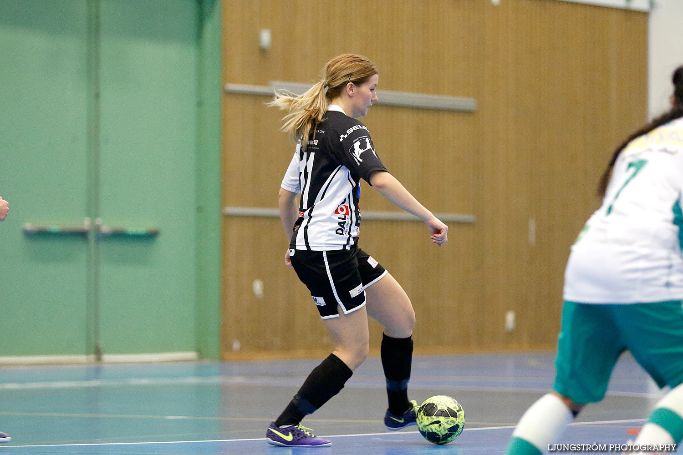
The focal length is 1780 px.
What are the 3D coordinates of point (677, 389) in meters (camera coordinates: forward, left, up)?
(4.86, -0.92, -0.44)

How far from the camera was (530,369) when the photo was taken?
18125 mm

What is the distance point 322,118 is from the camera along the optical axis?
8.30m

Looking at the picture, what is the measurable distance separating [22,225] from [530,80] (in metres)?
8.39

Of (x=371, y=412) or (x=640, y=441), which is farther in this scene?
(x=371, y=412)

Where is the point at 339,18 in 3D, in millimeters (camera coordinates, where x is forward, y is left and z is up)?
(21891, 25, 2570)

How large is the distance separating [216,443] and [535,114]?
16628 millimetres

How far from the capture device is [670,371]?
490cm

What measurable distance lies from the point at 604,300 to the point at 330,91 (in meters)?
3.75

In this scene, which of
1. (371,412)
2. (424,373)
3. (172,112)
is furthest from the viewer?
(172,112)

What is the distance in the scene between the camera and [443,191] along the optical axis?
2325 centimetres

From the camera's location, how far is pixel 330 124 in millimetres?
8180

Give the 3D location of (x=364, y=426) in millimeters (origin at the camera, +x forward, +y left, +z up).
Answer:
(9805, -124, -1096)

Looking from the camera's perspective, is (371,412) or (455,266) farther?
(455,266)

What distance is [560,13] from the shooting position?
985 inches

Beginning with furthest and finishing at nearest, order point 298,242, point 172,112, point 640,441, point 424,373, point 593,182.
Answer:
point 593,182 > point 172,112 > point 424,373 > point 298,242 > point 640,441

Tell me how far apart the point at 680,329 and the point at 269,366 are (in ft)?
46.3

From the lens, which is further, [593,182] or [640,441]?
[593,182]

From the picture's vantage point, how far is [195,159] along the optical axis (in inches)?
822

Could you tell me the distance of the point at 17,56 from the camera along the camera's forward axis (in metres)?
19.0

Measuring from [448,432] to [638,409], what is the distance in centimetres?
320

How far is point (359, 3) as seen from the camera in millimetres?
22187

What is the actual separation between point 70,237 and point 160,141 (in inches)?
66.8
